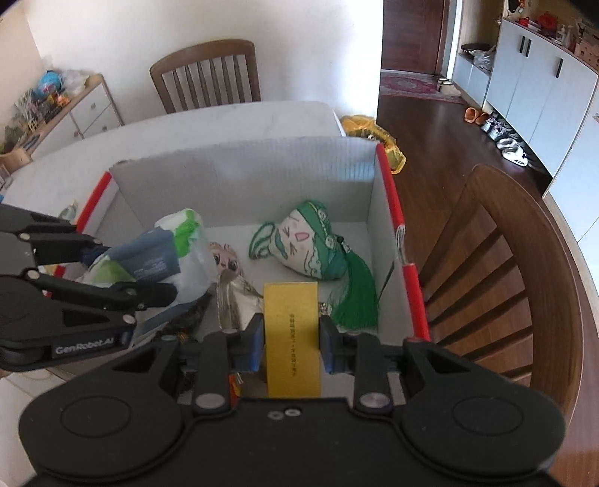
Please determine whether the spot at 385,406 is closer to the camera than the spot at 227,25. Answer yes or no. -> Yes.
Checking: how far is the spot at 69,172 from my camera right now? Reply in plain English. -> The spot at 69,172 has a depth from the camera of 43.6 cm.
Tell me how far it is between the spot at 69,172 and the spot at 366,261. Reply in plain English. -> As the crow flies, the spot at 69,172 to the spot at 366,261 is 60.9 cm.
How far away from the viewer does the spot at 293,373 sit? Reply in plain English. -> In this image, the depth of the spot at 293,373 is roughly 11.7 cm.
